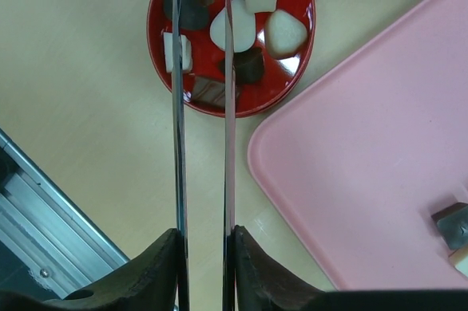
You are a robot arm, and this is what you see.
Left or right of the gripper: the chocolate @ 249,61?
[A] left
[B] right
Answer: [B]
what sideways move puts the gripper in line with the white block @ 167,36?
[A] left: 0.029 metres
[B] right: 0.029 metres
Answer: [A]
what's the side-to-side gap from the fingers to the pink tray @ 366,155
[A] left: 0.118 metres
[B] right: 0.118 metres
Answer: [B]
Would moving the gripper 0.3 metres in its pointing direction leave it still before the white block @ 167,36?
[A] No
[B] Yes
Answer: [A]
Forward gap along the gripper's axis between gripper tips and the pink tray?
[A] 0.355 metres
[B] 0.227 metres
[C] 0.093 metres
[D] 0.146 metres
Answer: [C]
Compute the distance along the gripper's forward axis from the finger tips to the chocolate @ 249,61.
[A] 0.125 metres
[B] 0.924 metres
[C] 0.244 metres
[D] 0.475 metres
Answer: [A]
